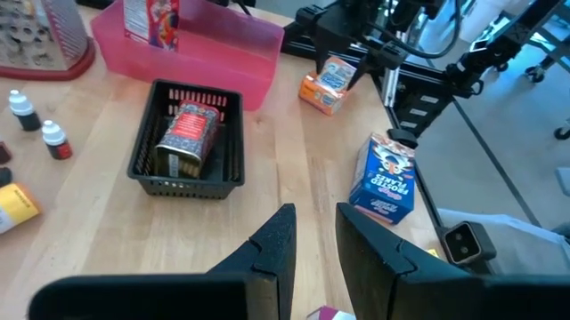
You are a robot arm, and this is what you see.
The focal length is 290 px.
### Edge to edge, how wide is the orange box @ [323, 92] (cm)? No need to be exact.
Looks like 7 centimetres.

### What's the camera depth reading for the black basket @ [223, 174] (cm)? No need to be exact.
Roughly 36 centimetres.

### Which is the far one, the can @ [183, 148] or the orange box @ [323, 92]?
I'd go with the orange box.

